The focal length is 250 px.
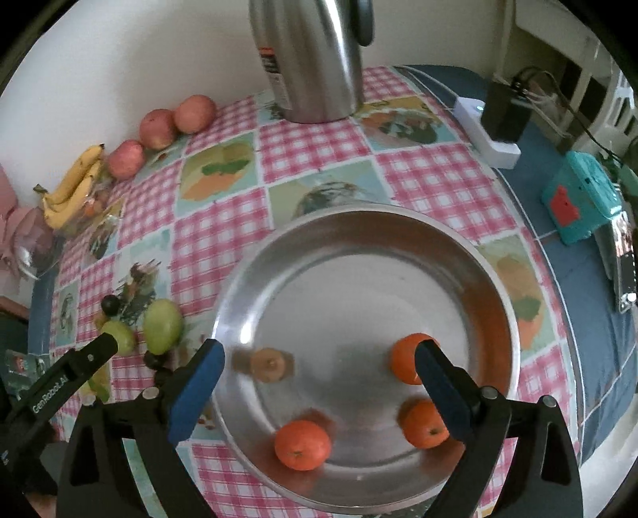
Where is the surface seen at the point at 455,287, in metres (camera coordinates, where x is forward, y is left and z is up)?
(0.175, -0.111, -0.011)

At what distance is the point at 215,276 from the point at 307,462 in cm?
18.2

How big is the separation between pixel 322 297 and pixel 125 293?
25.8cm

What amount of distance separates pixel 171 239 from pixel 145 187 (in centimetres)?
14.9

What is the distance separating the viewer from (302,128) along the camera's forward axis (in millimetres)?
281

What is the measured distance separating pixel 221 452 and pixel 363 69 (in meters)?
0.59

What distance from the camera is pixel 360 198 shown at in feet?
0.75

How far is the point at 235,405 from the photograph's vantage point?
0.16 meters

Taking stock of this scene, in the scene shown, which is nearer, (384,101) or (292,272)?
(292,272)

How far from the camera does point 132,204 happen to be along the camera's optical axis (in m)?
0.30

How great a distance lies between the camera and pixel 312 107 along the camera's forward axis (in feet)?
0.85

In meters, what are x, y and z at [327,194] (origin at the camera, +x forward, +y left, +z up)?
(0.235, -0.009, 0.079)

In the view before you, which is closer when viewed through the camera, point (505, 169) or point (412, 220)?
point (412, 220)

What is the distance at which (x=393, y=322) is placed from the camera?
18.5 centimetres

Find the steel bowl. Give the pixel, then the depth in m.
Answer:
(358, 223), 0.192 m

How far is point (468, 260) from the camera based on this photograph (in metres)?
0.16

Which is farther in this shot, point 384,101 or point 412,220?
point 384,101

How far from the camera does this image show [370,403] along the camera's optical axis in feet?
0.55
